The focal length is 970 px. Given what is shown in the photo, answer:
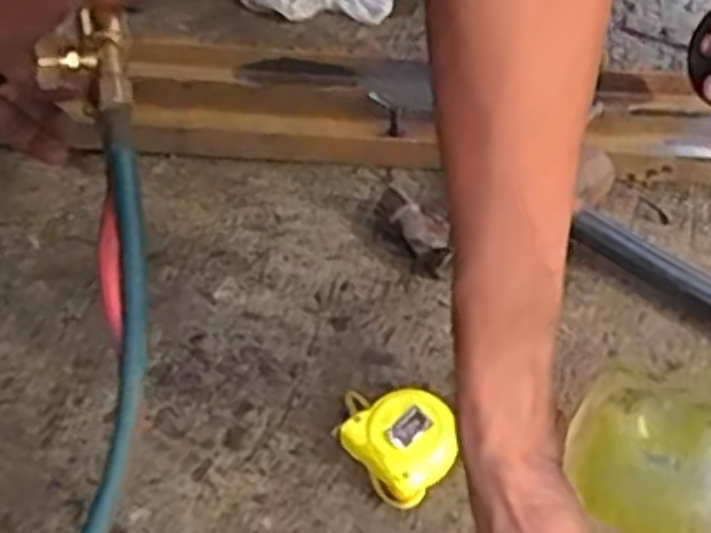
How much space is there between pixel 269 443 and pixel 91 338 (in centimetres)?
18.5

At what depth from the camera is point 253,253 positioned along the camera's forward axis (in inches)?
37.25

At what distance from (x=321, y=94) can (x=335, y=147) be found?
0.327 feet

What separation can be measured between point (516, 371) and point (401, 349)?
0.450 m

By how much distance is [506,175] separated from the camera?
380mm

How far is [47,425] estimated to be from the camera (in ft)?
2.719

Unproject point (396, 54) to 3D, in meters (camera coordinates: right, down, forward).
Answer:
(0.049, -0.257, 1.167)

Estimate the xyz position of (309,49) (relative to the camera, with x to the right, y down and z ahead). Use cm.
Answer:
(-5.6, -26.5, 118.4)

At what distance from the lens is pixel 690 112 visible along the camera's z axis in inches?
38.95

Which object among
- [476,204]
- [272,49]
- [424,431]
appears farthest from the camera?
[272,49]

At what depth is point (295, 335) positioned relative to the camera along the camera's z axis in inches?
34.40

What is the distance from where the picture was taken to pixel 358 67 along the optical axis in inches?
45.41

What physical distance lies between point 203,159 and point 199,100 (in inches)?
3.01

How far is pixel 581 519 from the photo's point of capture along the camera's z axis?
40.9cm

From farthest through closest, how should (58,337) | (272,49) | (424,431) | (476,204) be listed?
1. (272,49)
2. (58,337)
3. (424,431)
4. (476,204)

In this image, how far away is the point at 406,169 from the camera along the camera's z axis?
100.7 cm

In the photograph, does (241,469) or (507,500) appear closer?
(507,500)

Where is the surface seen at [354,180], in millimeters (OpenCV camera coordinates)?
(0, -89, 1007)

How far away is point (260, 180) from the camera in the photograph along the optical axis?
1.016m

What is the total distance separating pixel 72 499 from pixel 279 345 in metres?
0.198

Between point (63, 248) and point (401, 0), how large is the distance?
21.47 inches

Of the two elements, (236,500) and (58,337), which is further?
(58,337)
